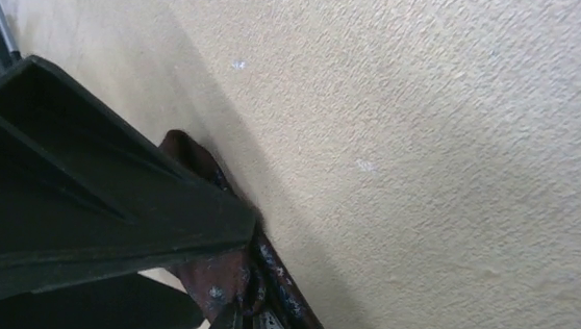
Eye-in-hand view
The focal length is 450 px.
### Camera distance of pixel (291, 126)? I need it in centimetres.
Roughly 12.4 centimetres from the viewpoint.

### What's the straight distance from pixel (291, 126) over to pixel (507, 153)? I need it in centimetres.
The distance is about 5.8 centimetres.

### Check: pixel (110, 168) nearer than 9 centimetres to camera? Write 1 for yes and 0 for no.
0

